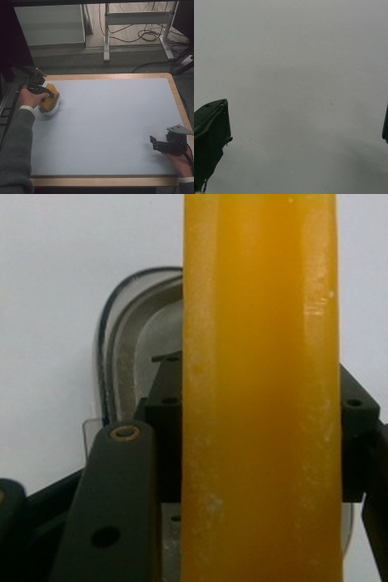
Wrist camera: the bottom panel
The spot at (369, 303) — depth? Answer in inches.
About 7.3 inches
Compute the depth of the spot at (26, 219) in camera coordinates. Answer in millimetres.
About 177 millimetres
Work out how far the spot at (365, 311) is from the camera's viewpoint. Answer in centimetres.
About 18.5 centimetres
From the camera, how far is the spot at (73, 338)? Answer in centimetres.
About 17.4 centimetres
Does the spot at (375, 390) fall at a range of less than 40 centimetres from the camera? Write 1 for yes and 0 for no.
1
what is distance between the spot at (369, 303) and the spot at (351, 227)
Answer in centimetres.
About 4.4 centimetres
